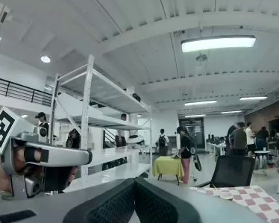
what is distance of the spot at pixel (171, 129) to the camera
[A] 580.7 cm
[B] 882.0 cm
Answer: [A] 580.7 cm
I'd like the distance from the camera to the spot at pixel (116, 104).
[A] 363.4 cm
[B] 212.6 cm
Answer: [B] 212.6 cm
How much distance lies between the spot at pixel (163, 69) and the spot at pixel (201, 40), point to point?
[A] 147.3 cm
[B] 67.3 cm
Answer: [A] 147.3 cm
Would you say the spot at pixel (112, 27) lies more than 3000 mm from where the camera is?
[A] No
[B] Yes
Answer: [A] No
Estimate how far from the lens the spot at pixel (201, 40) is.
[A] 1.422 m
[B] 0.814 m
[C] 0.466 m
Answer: [A] 1.422 m
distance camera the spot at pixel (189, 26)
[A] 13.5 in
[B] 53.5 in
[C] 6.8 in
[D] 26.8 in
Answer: [B] 53.5 in
